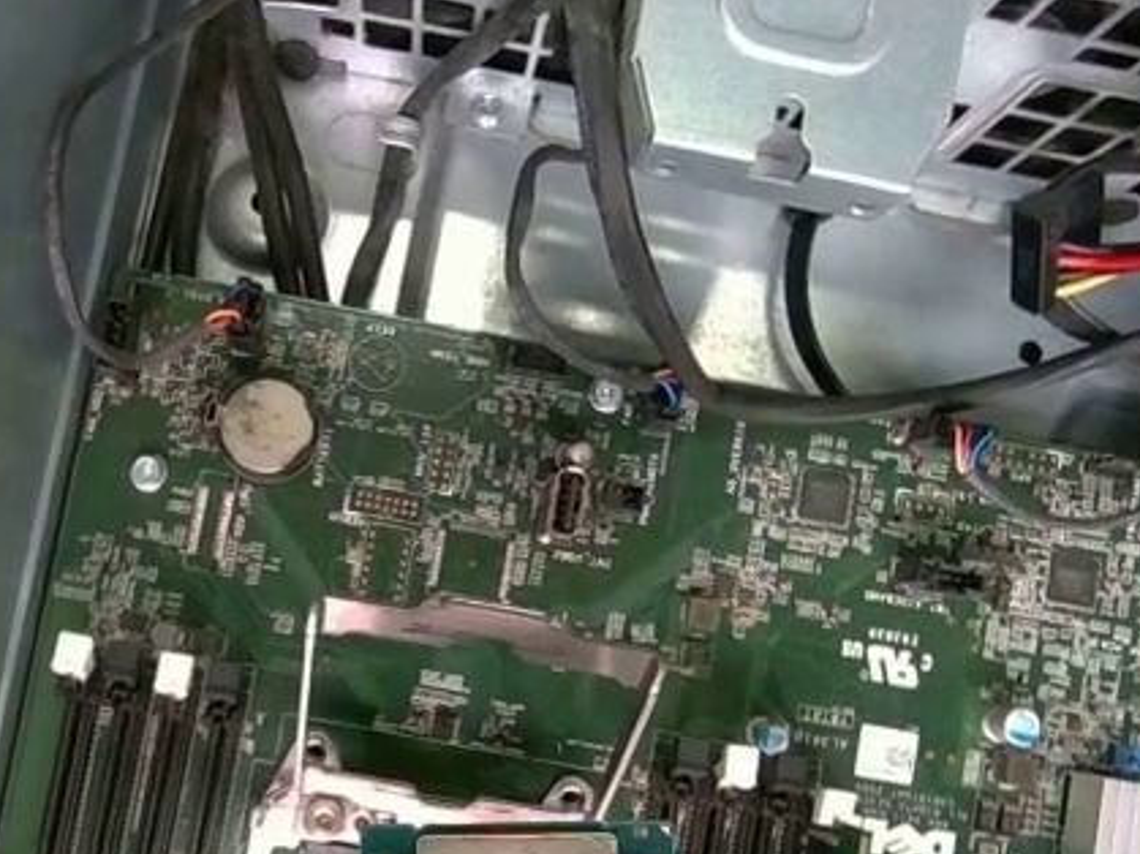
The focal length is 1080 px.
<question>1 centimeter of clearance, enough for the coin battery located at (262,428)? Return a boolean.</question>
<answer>false</answer>
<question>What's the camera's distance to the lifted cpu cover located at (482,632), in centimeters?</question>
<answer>23.2 centimeters</answer>
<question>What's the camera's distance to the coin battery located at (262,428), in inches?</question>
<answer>9.0 inches</answer>
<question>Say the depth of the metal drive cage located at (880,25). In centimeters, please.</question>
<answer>15.8 centimeters</answer>
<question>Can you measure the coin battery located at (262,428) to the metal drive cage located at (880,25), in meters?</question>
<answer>0.134 meters</answer>
